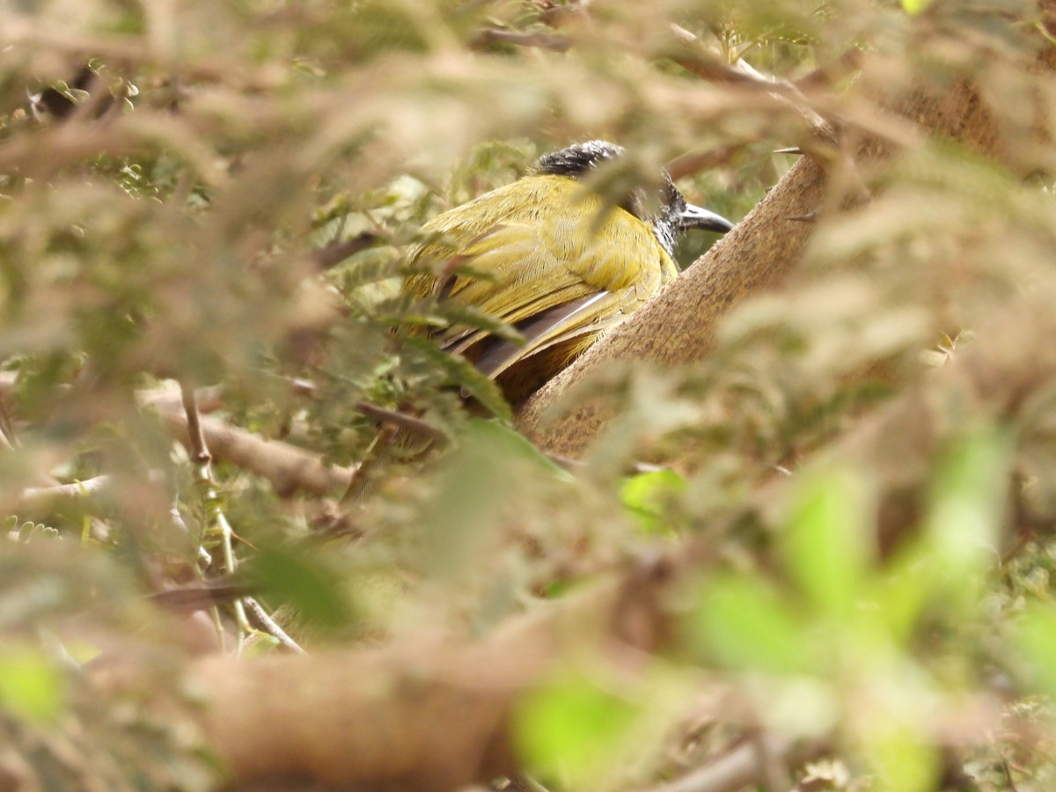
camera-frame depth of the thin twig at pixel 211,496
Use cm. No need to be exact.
49 cm.
